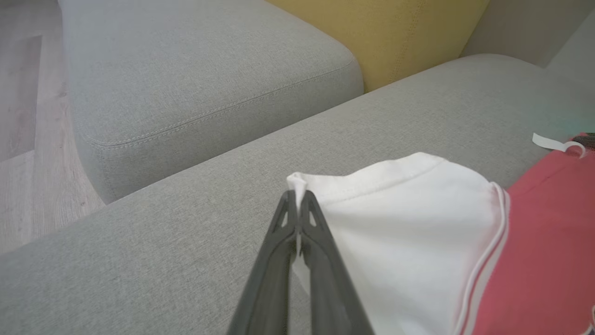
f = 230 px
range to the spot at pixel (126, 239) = 18.4 cm
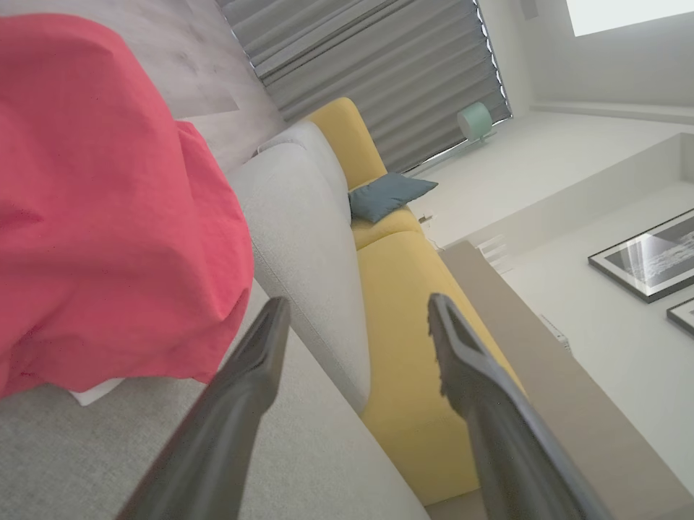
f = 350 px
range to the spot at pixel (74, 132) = 16.8 cm
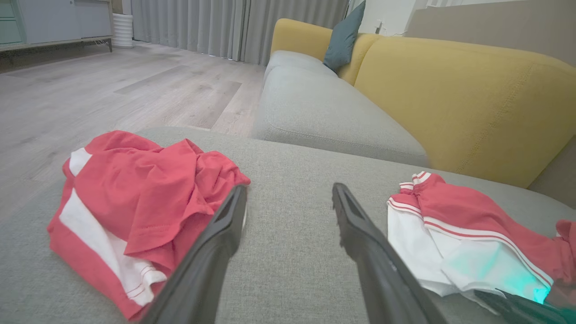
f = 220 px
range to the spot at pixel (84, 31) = 187.9 cm
